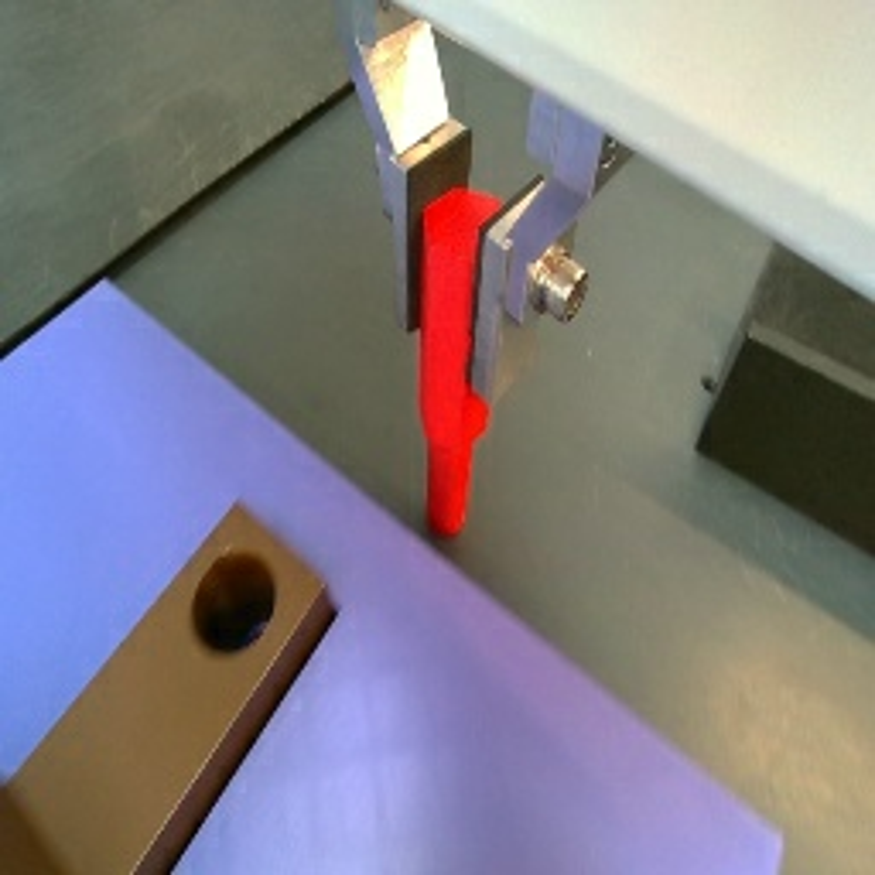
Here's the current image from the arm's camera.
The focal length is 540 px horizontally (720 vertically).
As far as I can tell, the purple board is 116 millimeters from the camera.
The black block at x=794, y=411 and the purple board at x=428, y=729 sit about 156 millimeters from each other.
